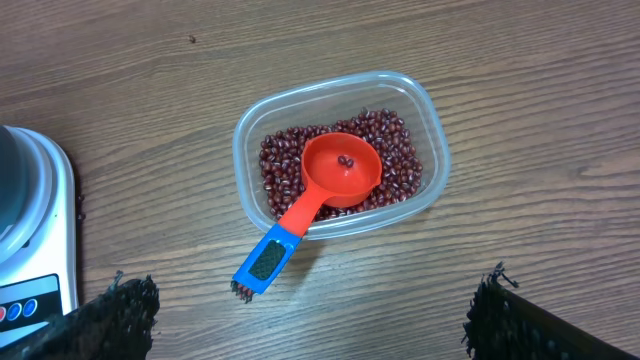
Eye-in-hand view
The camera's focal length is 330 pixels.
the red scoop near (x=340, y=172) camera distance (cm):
28.2
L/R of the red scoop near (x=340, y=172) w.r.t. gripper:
right
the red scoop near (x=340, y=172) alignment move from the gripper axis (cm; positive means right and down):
(1.9, 4.1)
